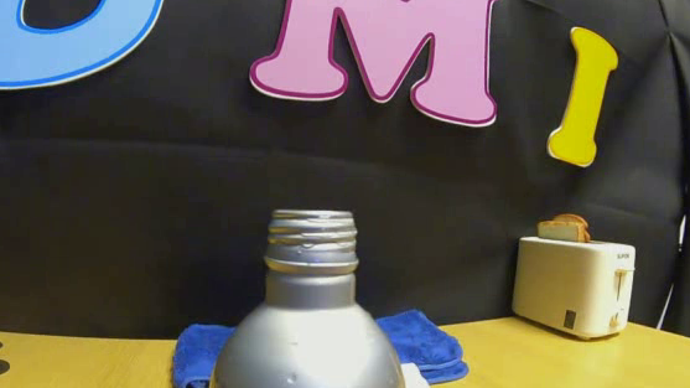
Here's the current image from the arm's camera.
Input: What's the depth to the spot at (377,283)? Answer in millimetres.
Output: Roughly 414 mm from the viewpoint.
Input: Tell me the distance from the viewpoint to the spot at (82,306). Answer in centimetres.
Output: Looks like 29.8 cm.
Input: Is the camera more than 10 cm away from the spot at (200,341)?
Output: yes
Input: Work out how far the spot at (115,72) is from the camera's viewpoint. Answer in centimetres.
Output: 28.7 cm, roughly.
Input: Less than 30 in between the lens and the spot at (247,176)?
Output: yes
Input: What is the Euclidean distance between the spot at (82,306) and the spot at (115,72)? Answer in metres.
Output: Somewhere around 0.241 m.
